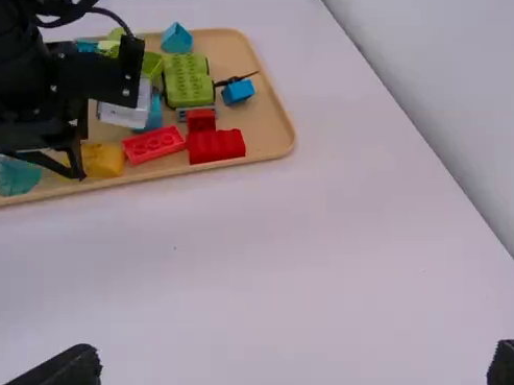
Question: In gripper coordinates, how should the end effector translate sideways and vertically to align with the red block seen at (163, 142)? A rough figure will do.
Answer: left by 15 cm and down by 5 cm

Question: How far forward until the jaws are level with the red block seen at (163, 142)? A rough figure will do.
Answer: 38 cm

